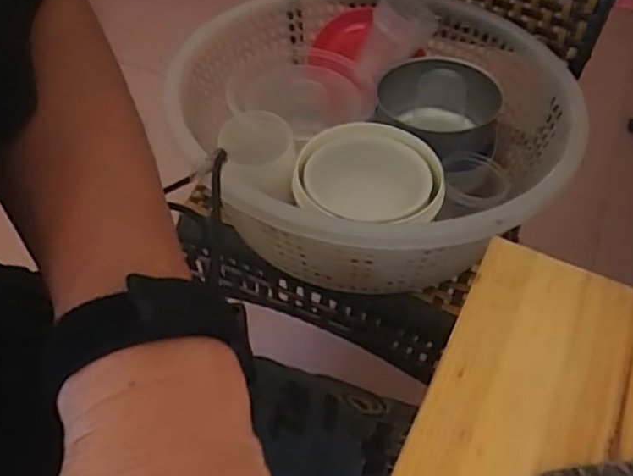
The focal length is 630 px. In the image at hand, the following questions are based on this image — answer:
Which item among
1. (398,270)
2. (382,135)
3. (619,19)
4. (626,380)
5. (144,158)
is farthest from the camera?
(619,19)

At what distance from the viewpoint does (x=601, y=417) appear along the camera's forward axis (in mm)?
299

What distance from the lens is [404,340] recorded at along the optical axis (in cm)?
59.7

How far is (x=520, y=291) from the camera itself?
0.339 meters

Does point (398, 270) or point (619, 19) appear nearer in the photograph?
point (398, 270)

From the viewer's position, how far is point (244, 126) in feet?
1.907

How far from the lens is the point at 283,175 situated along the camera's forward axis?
52.2 cm

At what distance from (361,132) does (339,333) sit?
197mm

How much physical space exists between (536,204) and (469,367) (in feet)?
0.609

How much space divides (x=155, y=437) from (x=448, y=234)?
11.34 inches

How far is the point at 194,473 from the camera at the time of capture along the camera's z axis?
0.608 ft

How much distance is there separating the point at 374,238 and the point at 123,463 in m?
0.279

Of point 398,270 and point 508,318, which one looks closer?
point 508,318

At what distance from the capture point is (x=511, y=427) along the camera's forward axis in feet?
0.972

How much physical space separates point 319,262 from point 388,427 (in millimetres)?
157

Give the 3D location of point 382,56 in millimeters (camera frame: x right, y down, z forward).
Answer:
(68, -187, 640)

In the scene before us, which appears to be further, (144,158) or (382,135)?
(382,135)

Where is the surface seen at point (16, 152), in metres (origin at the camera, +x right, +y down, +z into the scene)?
(-0.120, -0.035, 0.257)

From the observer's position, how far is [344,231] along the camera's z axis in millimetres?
440

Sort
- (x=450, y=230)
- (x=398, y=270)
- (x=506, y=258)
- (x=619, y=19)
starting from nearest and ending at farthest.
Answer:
1. (x=506, y=258)
2. (x=450, y=230)
3. (x=398, y=270)
4. (x=619, y=19)

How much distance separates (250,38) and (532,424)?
0.495 metres

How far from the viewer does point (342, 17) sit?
2.212 feet

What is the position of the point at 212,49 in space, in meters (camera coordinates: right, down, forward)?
(-0.105, -0.191, 0.636)
